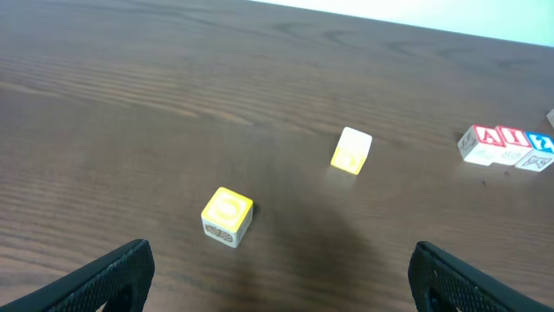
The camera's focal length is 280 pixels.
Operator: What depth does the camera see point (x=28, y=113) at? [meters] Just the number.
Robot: 0.291
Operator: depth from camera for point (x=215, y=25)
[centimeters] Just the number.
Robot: 46.3
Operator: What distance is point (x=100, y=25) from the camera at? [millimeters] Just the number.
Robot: 425
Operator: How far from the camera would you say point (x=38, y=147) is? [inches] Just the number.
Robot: 10.4
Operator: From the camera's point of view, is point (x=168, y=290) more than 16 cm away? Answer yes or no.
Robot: yes
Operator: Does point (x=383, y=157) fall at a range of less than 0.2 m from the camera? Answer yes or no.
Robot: no
